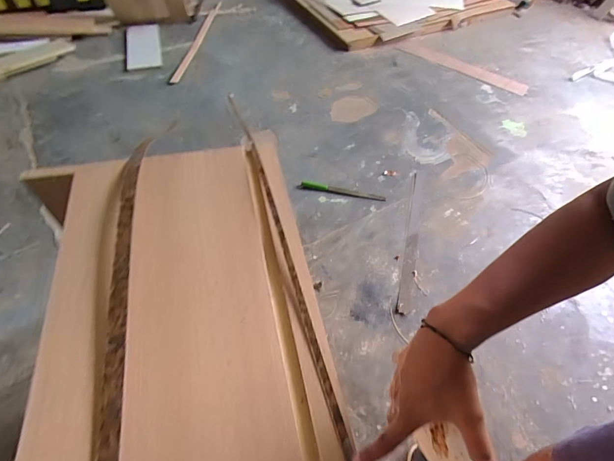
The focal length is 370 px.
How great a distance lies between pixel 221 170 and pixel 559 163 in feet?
5.831

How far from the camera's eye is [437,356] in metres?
0.329

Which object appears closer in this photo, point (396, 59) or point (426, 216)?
point (426, 216)

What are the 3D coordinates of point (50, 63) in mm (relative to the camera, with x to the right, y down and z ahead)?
(-1332, -880, 2101)

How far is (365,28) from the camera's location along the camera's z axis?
2.431m

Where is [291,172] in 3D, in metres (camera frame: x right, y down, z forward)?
(-0.059, -0.246, 1.594)

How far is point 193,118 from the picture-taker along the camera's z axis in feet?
6.349

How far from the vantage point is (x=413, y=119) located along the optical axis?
6.222 feet

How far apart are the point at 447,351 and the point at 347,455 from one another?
15.9 cm

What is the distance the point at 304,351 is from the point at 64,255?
35.0cm

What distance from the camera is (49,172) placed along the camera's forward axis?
2.084ft

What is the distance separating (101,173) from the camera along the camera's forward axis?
61.8cm

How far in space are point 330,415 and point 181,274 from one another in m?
0.263

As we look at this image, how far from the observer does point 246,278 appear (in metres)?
0.513

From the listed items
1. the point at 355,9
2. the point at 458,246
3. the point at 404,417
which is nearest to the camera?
the point at 404,417

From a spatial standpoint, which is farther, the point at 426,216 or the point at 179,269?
the point at 426,216

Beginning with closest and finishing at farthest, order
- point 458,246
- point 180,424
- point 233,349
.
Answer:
point 180,424 → point 233,349 → point 458,246

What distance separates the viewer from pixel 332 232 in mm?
1432

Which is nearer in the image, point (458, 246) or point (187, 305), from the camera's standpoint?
point (187, 305)

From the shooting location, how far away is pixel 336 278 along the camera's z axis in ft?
4.279

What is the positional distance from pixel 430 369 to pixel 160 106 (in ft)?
6.178

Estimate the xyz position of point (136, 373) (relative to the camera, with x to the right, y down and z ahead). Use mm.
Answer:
(-185, 158, 428)

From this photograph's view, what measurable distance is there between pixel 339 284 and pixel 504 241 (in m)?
0.685
